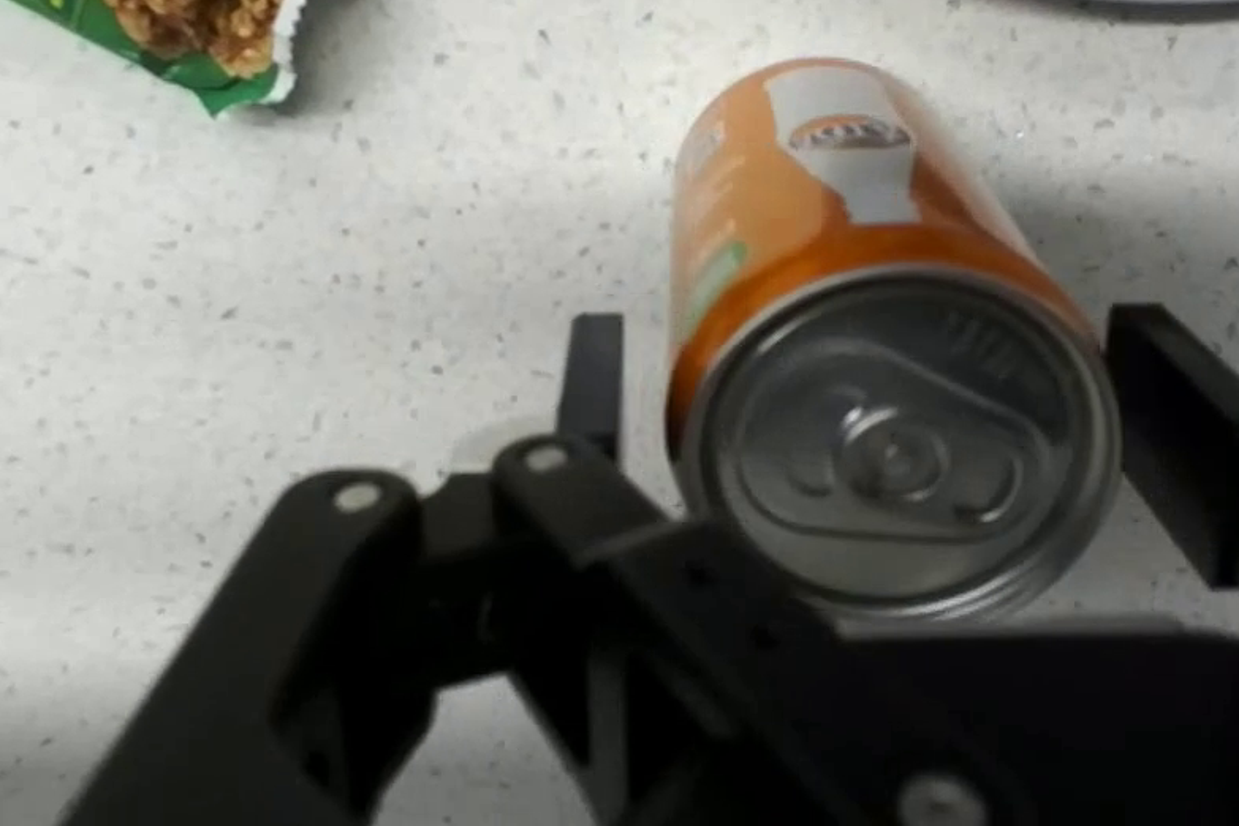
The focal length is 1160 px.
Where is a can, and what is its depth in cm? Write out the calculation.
Position in the image: (893, 424)
Edge pixels: (683, 492), (1023, 236)
Size in the image = sqrt((1023 - 683)^2 + (492 - 236)^2) = 426 px
Real size ≈ 5.5 cm
Distance = focal length * real size / size in the image = 1160 * 5.5 / 426 = 15.0 cm
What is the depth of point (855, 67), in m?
0.214
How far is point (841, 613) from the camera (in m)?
0.152
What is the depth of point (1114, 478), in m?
0.148
